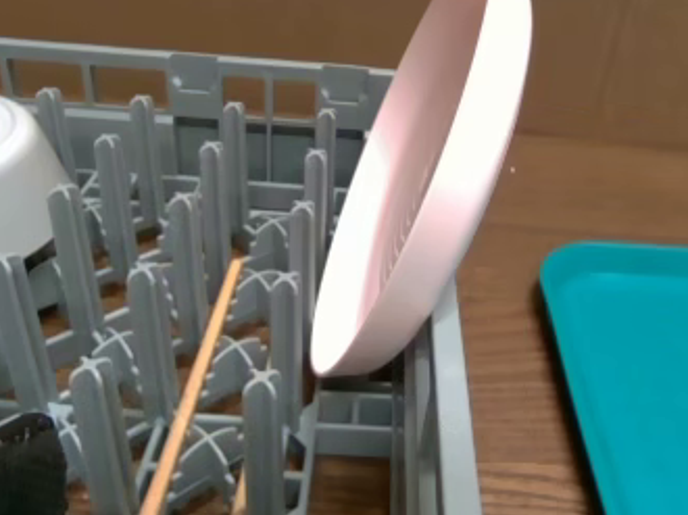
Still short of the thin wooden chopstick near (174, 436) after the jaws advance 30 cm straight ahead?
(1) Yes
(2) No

2

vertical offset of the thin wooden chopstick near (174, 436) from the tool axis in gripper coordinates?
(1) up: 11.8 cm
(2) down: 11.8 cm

2

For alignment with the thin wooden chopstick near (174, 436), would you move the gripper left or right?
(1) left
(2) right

1

